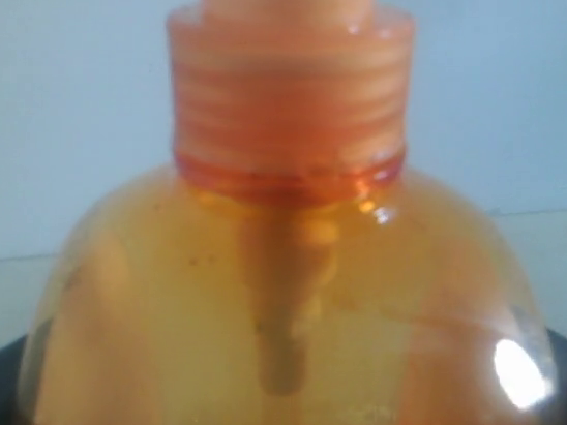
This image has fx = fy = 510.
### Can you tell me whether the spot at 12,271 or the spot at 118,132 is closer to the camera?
spot at 118,132

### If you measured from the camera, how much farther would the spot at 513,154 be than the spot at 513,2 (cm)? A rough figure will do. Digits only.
10

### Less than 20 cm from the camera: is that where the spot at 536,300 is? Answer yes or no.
no

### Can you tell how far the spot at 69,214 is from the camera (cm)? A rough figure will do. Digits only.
43

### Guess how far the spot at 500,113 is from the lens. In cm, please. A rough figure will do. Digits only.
45

